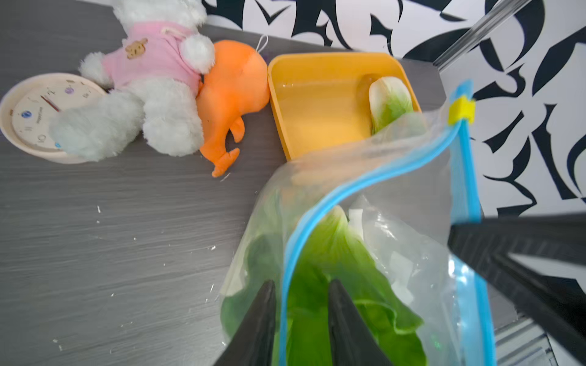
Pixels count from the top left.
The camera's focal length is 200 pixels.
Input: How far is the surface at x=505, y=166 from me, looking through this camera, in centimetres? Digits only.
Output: 56.5
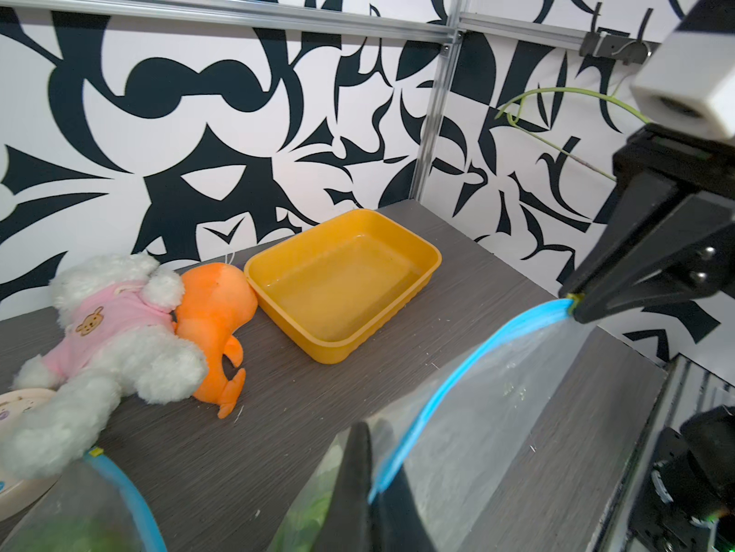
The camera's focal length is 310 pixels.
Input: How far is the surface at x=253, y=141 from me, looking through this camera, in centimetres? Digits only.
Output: 58.7
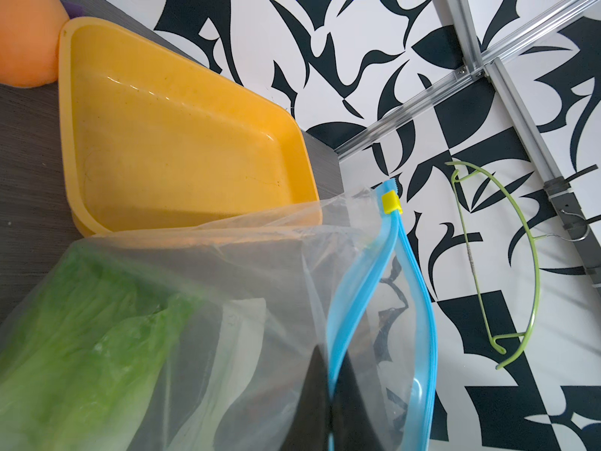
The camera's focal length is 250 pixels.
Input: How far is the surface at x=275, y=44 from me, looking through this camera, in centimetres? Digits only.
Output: 47.5
